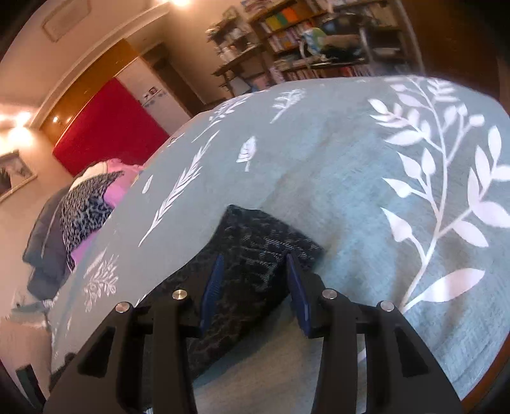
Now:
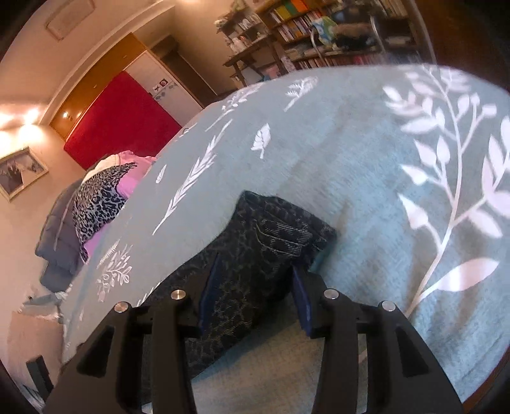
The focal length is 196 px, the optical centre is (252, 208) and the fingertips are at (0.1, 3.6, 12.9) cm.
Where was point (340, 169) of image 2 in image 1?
[325, 183]
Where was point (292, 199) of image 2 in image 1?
[277, 214]
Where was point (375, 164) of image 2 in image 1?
[360, 178]
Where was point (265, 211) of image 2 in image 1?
[250, 226]
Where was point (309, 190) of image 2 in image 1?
[294, 206]
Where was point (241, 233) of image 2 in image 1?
[227, 248]
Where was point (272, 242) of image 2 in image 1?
[261, 256]
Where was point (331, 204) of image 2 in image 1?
[315, 220]
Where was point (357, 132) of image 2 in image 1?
[343, 145]
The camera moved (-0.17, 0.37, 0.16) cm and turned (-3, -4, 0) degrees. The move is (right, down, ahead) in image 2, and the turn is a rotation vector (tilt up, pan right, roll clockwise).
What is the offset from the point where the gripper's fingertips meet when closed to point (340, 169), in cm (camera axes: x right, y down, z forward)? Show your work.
Same point in image 1: (325, 183)
Lens distortion: small
Without the rotation = (325, 183) rotated by (3, 4, 0) degrees = (342, 172)
Disparity in y = 172 - 169 = 3 px, too small to triangulate
Depth: about 15.8 cm
Right of the camera: about 7.8 cm
Down from the camera: about -3.4 cm
Offset = (right, down, depth) - fingertips = (7.8, -3.4, 15.8) - (0.1, 3.6, 12.9) = (7.7, -7.0, 2.9) cm
Between the fingers? no
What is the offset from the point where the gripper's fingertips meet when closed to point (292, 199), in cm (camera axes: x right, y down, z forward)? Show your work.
Same point in image 1: (277, 214)
Lens distortion: small
Without the rotation = (277, 214) rotated by (3, 4, 0) degrees = (291, 204)
Disparity in y = 204 - 199 = 5 px, too small to triangulate
Depth: about 17.9 cm
Right of the camera = (x - centre x) * depth / focal length = (292 - 252) * 17.9 / 196 = 3.7 cm
Down from the camera = (y - centre y) * depth / focal length = (199 - 208) * 17.9 / 196 = -0.8 cm
Offset = (right, down, depth) - fingertips = (3.7, -0.8, 17.9) - (0.1, 3.6, 12.9) = (3.6, -4.4, 5.0) cm
Between the fingers? no
